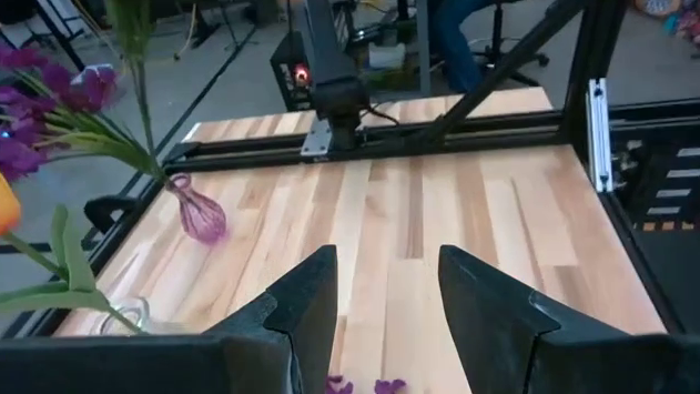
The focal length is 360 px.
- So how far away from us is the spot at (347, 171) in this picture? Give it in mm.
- Roughly 614 millimetres.
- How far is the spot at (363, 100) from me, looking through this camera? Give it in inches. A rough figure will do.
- Roughly 22 inches.
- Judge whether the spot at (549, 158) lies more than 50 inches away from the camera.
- No.
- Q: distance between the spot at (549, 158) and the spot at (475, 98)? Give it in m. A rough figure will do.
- Roughly 0.15 metres.
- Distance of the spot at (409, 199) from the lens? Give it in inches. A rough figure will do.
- Roughly 21 inches.
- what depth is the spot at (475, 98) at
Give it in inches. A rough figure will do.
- Roughly 21 inches.
